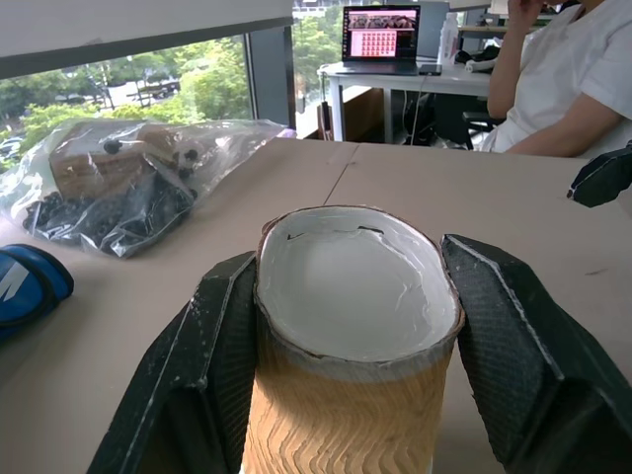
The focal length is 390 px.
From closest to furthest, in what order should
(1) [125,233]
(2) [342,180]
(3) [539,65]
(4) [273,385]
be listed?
(4) [273,385]
(1) [125,233]
(2) [342,180]
(3) [539,65]

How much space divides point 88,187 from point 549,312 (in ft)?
1.49

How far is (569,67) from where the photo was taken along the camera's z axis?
2.766ft

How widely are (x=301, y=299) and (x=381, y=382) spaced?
1.03 inches

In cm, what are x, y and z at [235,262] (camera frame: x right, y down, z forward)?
(-1.9, 0.6, 9.3)

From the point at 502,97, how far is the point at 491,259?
1.19m

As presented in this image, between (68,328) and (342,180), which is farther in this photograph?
(342,180)

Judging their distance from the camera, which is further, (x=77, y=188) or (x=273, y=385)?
(x=77, y=188)

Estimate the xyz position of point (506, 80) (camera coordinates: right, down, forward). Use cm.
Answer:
(52.1, -43.8, 106.0)

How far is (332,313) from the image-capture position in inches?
3.51

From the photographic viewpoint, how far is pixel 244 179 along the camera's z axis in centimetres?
54.5

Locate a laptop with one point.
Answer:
[380, 33]

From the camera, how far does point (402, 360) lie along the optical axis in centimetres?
7.6

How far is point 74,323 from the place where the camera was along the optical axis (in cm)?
30.6

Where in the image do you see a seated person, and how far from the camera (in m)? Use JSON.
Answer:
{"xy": [563, 80], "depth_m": 0.856}

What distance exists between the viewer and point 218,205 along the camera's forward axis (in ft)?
1.57

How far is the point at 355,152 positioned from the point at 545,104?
566mm

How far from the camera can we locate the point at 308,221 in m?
0.11

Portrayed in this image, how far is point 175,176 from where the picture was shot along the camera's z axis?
1.436ft
